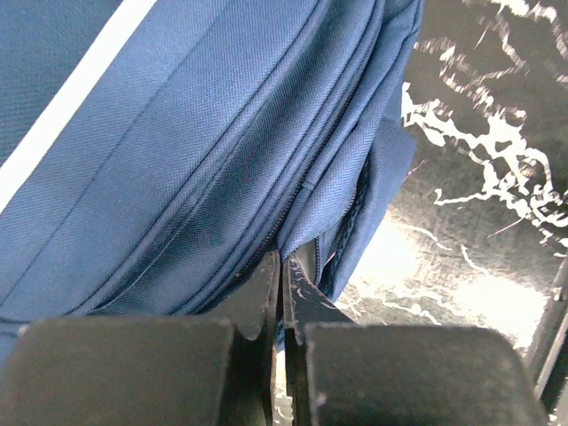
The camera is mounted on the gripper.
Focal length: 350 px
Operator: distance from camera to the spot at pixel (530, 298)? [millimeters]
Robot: 267 millimeters
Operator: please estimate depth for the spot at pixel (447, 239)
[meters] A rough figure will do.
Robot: 0.25 meters
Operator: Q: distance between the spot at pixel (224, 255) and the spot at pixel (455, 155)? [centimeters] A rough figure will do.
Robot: 19 centimeters
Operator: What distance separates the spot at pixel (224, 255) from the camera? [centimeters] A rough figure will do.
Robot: 15 centimeters
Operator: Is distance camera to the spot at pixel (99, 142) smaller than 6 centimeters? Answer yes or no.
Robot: No
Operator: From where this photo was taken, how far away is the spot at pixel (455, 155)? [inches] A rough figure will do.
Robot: 10 inches
